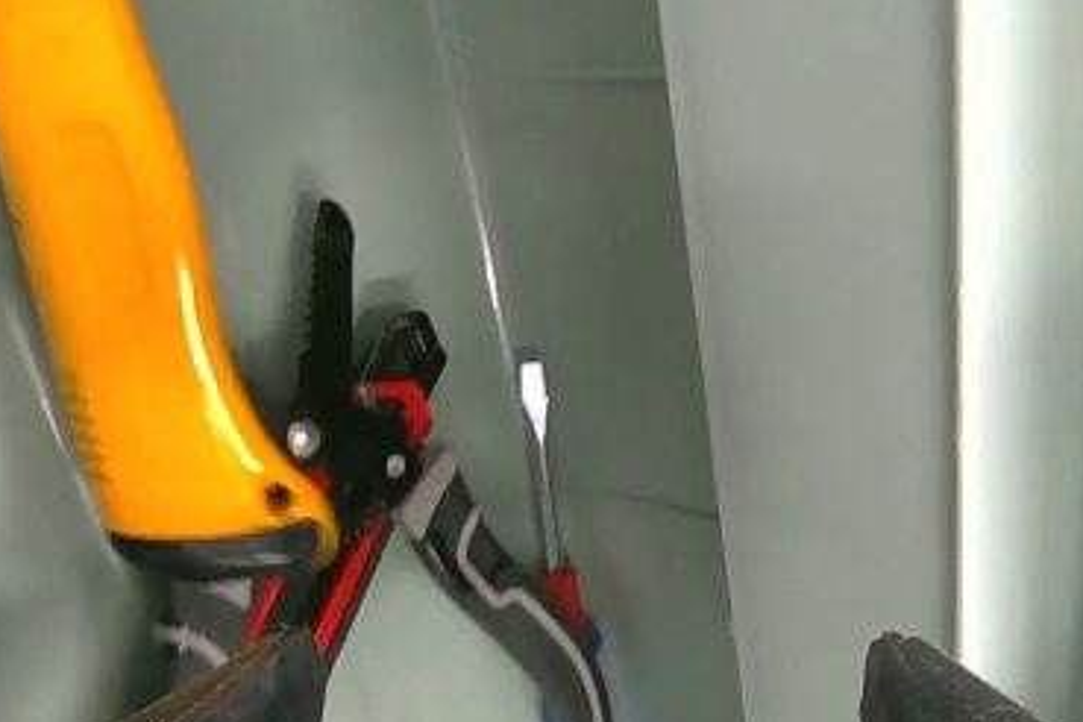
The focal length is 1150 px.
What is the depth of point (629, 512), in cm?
31.1
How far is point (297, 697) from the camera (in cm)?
13.9
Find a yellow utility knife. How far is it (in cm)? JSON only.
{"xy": [201, 491], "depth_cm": 20.3}
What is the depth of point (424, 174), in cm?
27.1
